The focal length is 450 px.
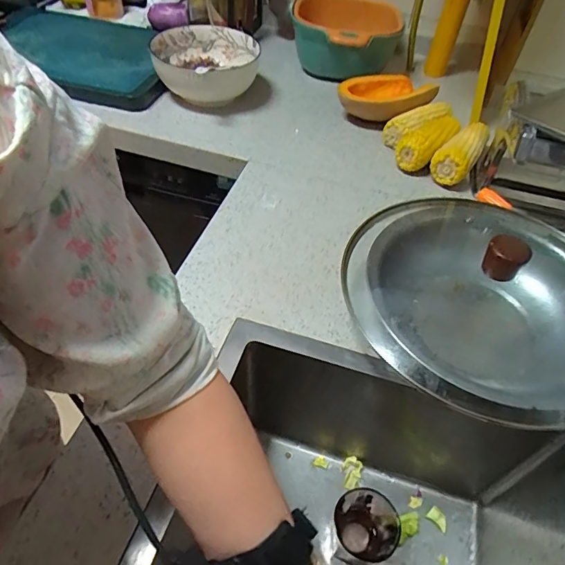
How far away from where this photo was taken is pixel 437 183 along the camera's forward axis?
754mm

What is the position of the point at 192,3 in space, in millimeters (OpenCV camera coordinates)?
(-224, -692, 1114)

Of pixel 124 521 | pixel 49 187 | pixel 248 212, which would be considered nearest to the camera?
pixel 49 187

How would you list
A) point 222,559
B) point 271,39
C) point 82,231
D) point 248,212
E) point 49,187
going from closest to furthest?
1. point 49,187
2. point 82,231
3. point 222,559
4. point 248,212
5. point 271,39

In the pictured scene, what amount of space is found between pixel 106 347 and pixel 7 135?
0.123m

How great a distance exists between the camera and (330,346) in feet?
1.704

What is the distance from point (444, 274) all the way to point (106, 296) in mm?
468

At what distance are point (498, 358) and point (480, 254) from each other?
142 millimetres

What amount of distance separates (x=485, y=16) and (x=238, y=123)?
26.80 inches

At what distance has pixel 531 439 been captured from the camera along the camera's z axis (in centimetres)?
53.5

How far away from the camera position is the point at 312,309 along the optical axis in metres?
0.555

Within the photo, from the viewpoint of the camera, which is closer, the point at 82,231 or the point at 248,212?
the point at 82,231

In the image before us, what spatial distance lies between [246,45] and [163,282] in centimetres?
81.9

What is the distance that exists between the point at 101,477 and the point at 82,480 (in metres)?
0.016

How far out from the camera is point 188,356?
11.89 inches

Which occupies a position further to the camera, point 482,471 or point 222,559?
point 482,471

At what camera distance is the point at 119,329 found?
0.267 m

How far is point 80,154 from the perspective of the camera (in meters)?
0.219

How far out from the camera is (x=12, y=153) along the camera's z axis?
191mm

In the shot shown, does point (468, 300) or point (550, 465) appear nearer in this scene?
point (550, 465)

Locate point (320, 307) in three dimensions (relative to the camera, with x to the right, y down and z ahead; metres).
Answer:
(0.047, 0.031, 0.558)

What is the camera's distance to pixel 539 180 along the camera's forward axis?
781 millimetres

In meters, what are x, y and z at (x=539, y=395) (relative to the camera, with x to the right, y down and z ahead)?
(0.255, 0.111, 0.444)
